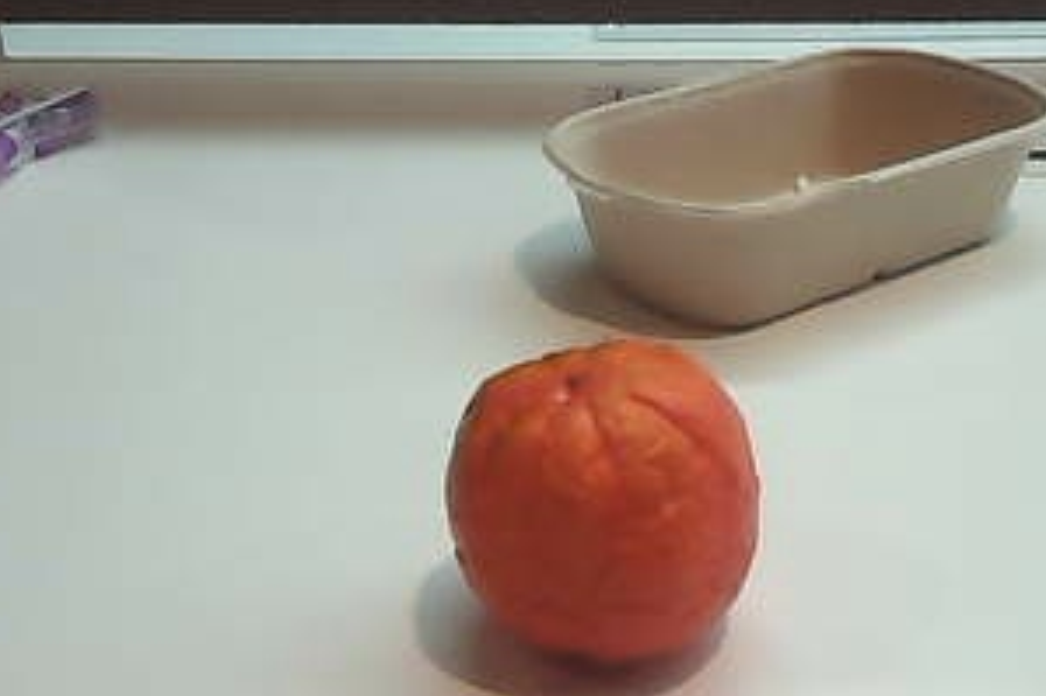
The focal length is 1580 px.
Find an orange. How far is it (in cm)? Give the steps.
Pixel: (599, 470)
Endpoints: (603, 344), (603, 659)
Size in pixels = 659 - 344 = 315 px
True size: about 6.9 cm
Depth = focal length * true size / size in pixels = 1580 * 6.9 / 315 = 34.6 cm
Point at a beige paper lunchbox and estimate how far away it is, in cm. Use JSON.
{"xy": [911, 176], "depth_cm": 52.2}
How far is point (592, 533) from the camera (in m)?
0.327
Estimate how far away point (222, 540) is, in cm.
41.8
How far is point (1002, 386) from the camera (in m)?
0.490
